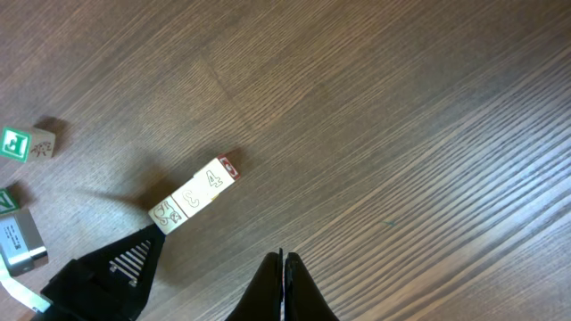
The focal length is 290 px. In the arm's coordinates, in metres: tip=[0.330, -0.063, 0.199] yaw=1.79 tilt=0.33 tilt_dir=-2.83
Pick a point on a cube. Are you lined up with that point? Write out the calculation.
Cube: pixel (28, 143)
Going straight down, the gripper lands at: (290, 173)
Gap right in the image ≈ -0.260 m
Gap up in the image ≈ 0.032 m
Image right, in the arm's axes = (cos(yaw), sin(yaw)) = (cos(1.79), sin(1.79)) = (-0.217, 0.976)
Image up, in the arm's axes = (-sin(yaw), cos(yaw)) = (-0.976, -0.217)
Move = gap right · image right + gap up · image up = -0.260 · (-0.217, 0.976) + 0.032 · (-0.976, -0.217) = (0.025, -0.261) m
Target = tip + move = (0.330, -0.063) + (0.025, -0.261) = (0.355, -0.324) m
Distance to move = √(0.025² + (-0.261)²) = 0.262 m
Lined up (within 0.02 m)? 0.262 ≥ 0.02, so no
